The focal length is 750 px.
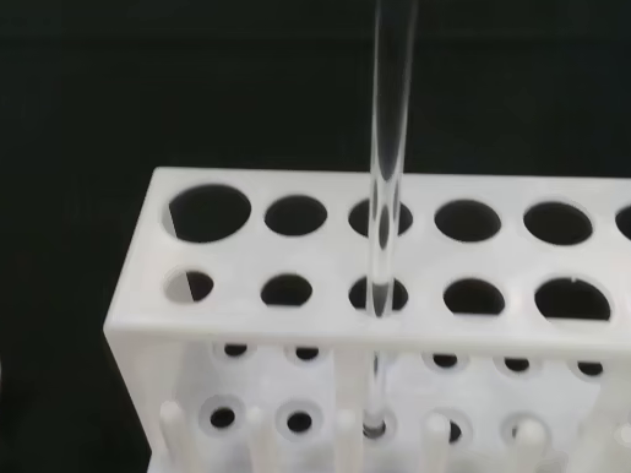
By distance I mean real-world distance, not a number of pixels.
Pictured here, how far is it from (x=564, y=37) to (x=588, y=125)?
0.082m

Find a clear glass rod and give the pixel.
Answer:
[391, 172]

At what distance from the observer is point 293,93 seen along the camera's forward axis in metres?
0.434

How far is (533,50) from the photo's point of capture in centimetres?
45.2

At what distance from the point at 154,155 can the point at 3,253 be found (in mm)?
93

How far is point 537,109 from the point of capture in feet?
1.365

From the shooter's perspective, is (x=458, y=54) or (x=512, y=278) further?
(x=458, y=54)

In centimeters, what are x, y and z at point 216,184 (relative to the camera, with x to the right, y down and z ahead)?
(-3.5, -1.8, 26.4)

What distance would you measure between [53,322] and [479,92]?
0.260m

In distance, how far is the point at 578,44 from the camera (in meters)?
0.454

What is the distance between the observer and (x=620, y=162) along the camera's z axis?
1.268 ft

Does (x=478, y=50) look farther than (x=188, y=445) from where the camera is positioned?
Yes

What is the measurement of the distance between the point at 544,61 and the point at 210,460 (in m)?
0.303

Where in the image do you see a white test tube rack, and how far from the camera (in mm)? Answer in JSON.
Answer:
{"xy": [419, 331], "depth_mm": 217}

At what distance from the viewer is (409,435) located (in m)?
0.285

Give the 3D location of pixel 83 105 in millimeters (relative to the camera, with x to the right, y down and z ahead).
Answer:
(-135, -76, 434)

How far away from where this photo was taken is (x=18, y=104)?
0.438 meters

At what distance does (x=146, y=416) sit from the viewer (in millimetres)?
258

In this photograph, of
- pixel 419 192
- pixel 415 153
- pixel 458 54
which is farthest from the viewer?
pixel 458 54
